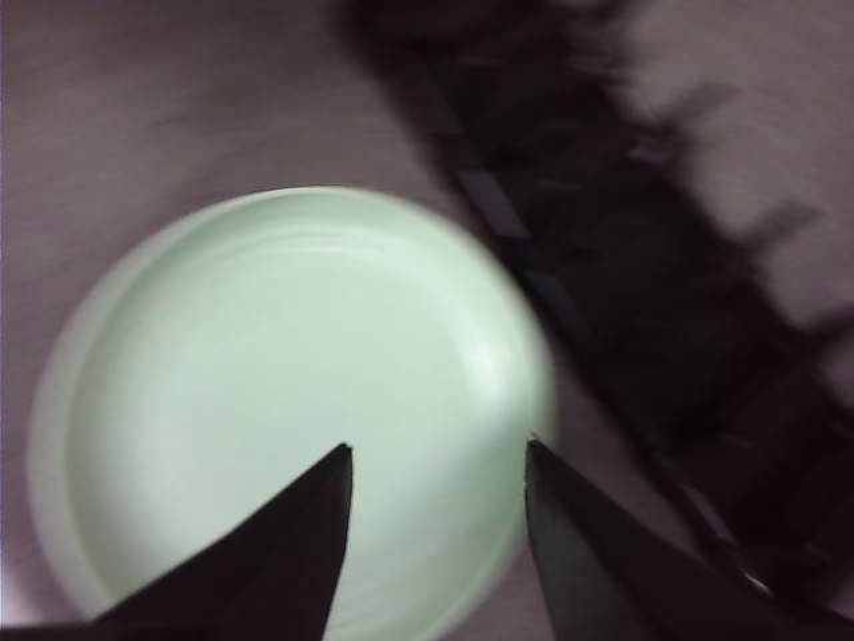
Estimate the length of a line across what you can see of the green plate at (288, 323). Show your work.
Real size: about 23.3 cm
Edge pixels: (42, 384), (548, 435)
Apparent size = sqrt((548 - 42)^2 + (435 - 384)^2) = 509 px
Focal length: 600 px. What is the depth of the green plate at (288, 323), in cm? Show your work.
Distance = focal length * real size / apparent size = 600 * 23.3 / 509 = 27.5 cm
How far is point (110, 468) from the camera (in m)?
0.260
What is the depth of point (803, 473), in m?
0.322
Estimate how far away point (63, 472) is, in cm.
25.6
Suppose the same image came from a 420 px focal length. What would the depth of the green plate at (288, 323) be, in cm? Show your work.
Distance = focal length * real size / apparent size = 420 * 23.3 / 509 = 19.2 cm
